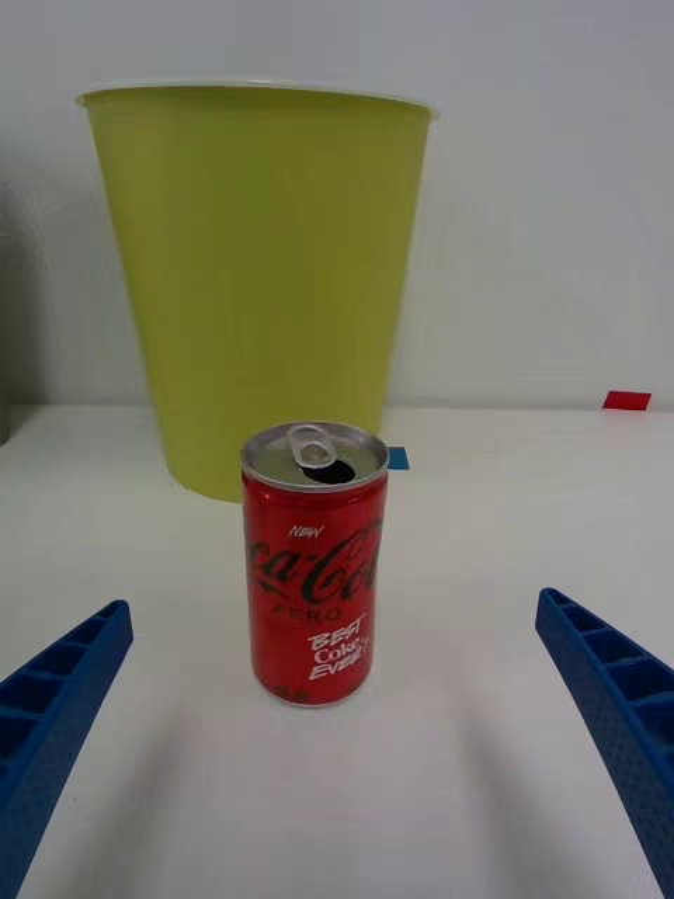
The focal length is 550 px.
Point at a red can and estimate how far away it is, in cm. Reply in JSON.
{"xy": [313, 562], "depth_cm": 18.4}
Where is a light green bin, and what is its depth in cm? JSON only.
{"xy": [259, 268], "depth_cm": 28.1}
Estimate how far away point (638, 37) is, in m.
0.40
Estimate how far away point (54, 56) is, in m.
0.39
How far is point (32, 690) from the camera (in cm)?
11.4
